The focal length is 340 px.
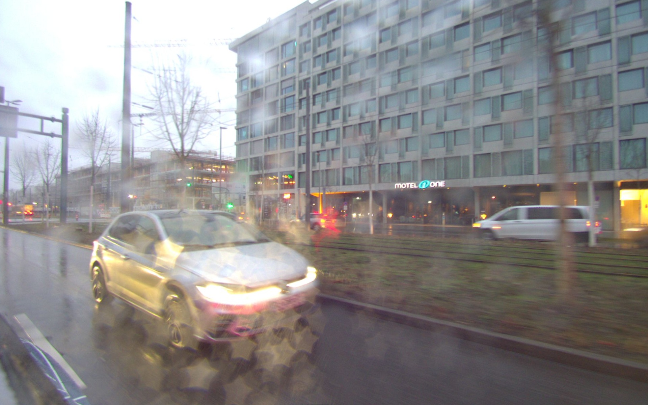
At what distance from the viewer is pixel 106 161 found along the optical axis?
59.7 feet

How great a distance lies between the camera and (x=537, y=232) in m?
15.5

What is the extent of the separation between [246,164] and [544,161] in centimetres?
4830

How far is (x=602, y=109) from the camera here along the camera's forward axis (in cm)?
1281

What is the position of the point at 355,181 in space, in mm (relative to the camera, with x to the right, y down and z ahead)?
(4943, -2620, 44948)

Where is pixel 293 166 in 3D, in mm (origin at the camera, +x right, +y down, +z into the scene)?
(-4221, -5697, 55956)

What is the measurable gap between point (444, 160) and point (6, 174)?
46.0 m

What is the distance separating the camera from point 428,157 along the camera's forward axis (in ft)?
126

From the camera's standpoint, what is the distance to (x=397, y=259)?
29.5ft

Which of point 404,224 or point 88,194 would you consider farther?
point 404,224

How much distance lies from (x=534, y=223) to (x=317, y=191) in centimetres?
3533

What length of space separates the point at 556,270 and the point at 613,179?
28.4 metres

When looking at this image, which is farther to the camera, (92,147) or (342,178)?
(342,178)

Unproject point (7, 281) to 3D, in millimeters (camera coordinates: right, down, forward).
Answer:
(-6539, 1634, 7078)

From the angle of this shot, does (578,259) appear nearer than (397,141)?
Yes

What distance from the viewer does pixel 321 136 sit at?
4957 centimetres

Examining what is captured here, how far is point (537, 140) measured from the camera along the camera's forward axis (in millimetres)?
31530

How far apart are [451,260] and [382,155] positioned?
3515cm

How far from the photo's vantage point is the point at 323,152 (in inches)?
1949

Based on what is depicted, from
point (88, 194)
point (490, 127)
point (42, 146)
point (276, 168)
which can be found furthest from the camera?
point (276, 168)

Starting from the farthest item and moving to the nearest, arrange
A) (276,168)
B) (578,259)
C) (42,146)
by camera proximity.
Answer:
(276,168), (42,146), (578,259)

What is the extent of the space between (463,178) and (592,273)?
31.0 meters

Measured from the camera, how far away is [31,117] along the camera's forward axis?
1956 centimetres
